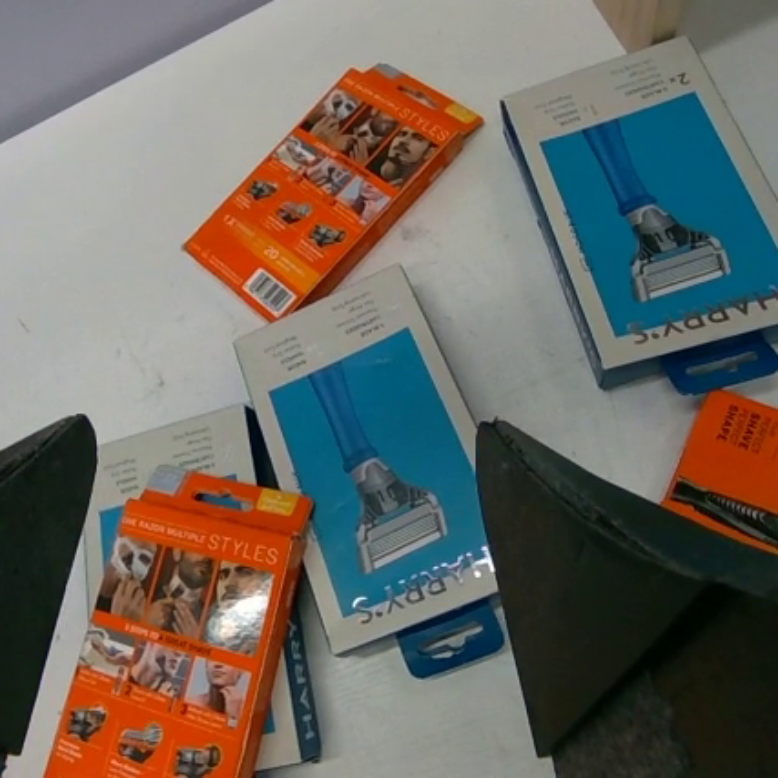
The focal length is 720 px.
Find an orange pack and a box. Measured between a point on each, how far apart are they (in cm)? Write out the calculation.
Orange pack: pixel (188, 631), depth ≈ 35.4 cm
Box: pixel (682, 263), depth ≈ 37.4 cm
Difference across the image ≈ 31.6 cm
Depth difference = 37.4 - 35.4 = 2.0 cm
Distance = √(difference across the image² + depth difference²) = √(31.6² + 2.0²) = 31.7 cm
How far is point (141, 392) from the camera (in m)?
0.49
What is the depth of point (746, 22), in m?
0.45
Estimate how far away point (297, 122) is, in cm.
52.8
